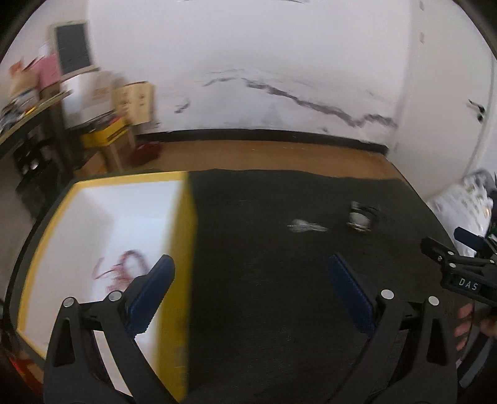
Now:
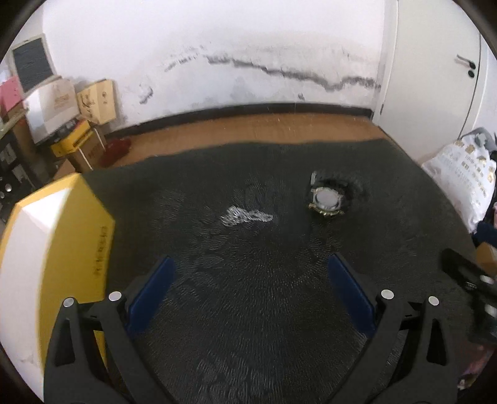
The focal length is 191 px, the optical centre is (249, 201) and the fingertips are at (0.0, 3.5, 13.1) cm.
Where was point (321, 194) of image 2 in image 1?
[357, 216]
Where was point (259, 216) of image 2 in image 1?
[316, 228]
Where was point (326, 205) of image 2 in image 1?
[360, 224]
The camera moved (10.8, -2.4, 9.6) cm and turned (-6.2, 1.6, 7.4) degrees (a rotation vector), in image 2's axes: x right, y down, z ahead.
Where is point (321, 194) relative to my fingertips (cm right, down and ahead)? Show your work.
Same point in image 1: (357, 216)
Lens distortion: too large to triangulate
Depth ~ 25.3 cm
Right of the camera ~ 10.1 cm
Down from the camera ~ -0.9 cm
From the fingertips = (right, down, depth) - fingertips = (10.1, -0.9, 25.3) - (0.0, 3.5, 13.1) = (10.1, -4.4, 12.2) cm
Between the fingers? no
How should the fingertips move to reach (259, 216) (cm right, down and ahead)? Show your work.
Same point in image 1: (316, 228)
Lens distortion: too large to triangulate
Depth ~ 25.3 cm
Right of the camera = (x - centre x) * depth / focal length = (259 - 249) * 25.3 / 191 = 1.3 cm
Down from the camera = (y - centre y) * depth / focal length = (216 - 201) * 25.3 / 191 = 2.0 cm
From the fingertips = (right, down, depth) - fingertips = (1.3, 2.0, 25.3) - (0.0, 3.5, 13.1) = (1.3, -1.5, 12.2) cm
Between the fingers? no
